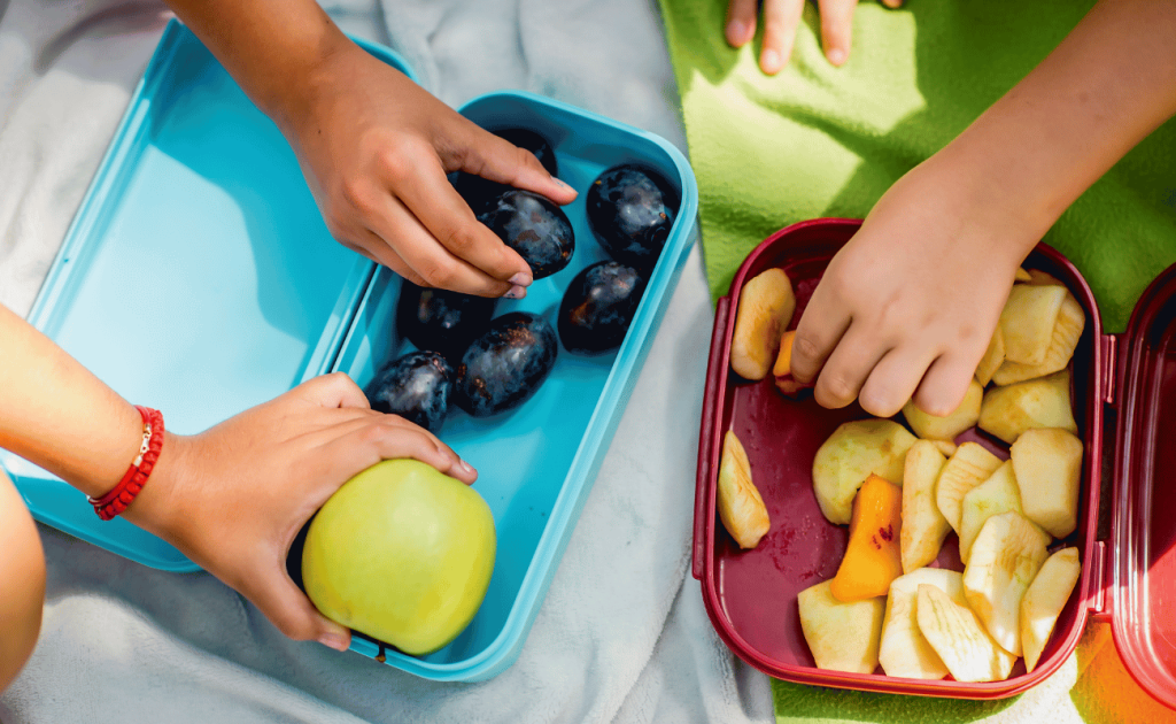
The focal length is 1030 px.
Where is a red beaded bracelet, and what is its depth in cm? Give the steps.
Position in the image: (136, 469)
Edges: (107, 520), (162, 414)
Size in the image = √((162 − 107)² + (520 − 414)²) = 119 px
True size ≈ 4.4 cm
Distance from the camera = focal length × true size ÷ size in the image = 1030 × 4.4 ÷ 119 = 38.1 cm
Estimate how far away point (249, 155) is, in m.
0.49
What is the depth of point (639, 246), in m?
0.43
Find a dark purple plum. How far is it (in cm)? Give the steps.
Position in the image: (632, 214)
Edges: (619, 166), (647, 270)
Size in the image = √((647 − 619)² + (270 − 166)²) = 108 px
True size ≈ 4.4 cm
Distance from the camera = focal length × true size ÷ size in the image = 1030 × 4.4 ÷ 108 = 42.0 cm
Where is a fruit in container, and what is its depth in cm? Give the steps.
Position in the image: (401, 556)
Edges: (302, 570), (495, 544)
Size in the image = √((495 − 302)² + (570 − 544)²) = 195 px
True size ≈ 7.1 cm
Distance from the camera = focal length × true size ÷ size in the image = 1030 × 7.1 ÷ 195 = 37.5 cm
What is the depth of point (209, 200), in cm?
48.5
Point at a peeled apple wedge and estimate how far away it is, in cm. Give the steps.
Position in the image: (1003, 575)
Edges: (995, 640), (1013, 513)
Size in the image = √((1013 − 995)² + (640 − 513)²) = 128 px
True size ≈ 4.8 cm
Distance from the camera = focal length × true size ÷ size in the image = 1030 × 4.8 ÷ 128 = 38.6 cm
